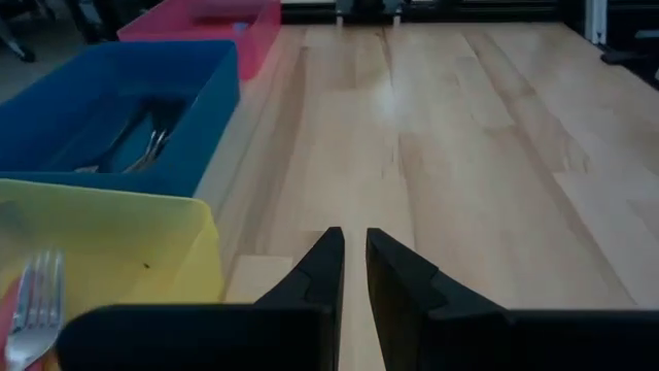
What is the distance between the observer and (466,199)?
292 millimetres

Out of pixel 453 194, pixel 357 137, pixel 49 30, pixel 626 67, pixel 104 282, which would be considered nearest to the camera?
pixel 104 282

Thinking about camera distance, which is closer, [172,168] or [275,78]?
[172,168]

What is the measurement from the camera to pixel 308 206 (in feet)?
0.953

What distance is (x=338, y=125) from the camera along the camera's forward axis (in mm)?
382

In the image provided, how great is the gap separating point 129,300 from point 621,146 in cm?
46.7

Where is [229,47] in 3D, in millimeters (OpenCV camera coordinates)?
(-131, -180, 423)

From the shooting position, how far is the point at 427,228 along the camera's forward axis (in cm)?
27.0

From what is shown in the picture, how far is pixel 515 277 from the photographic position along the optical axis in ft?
0.771

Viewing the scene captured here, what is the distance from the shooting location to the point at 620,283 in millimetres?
229

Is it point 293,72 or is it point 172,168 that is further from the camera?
point 293,72

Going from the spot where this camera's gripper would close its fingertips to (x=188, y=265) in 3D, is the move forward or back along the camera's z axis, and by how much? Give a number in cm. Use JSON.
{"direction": "forward", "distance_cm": 7.2}

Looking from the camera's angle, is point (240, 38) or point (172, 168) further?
point (240, 38)

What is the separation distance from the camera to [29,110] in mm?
324

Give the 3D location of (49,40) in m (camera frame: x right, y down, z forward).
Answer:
(-2.617, -1.373, 3.060)

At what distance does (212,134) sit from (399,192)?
0.195 m

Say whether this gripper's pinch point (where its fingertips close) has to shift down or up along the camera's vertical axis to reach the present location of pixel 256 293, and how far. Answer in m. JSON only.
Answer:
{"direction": "down", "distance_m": 0.053}

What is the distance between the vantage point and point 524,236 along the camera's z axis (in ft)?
0.853

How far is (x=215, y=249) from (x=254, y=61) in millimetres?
337

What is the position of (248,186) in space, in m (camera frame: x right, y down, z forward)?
(-0.078, -0.003, 0.311)

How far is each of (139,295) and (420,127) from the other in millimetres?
309

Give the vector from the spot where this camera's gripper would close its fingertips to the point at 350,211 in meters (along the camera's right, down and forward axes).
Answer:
(0.006, 0.000, 0.175)

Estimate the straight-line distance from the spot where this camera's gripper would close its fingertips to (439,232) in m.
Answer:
0.174

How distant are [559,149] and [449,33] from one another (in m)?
0.338

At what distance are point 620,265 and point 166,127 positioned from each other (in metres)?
0.445

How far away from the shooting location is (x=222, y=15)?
64.3 cm

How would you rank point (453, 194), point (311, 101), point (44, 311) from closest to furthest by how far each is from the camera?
point (44, 311)
point (453, 194)
point (311, 101)
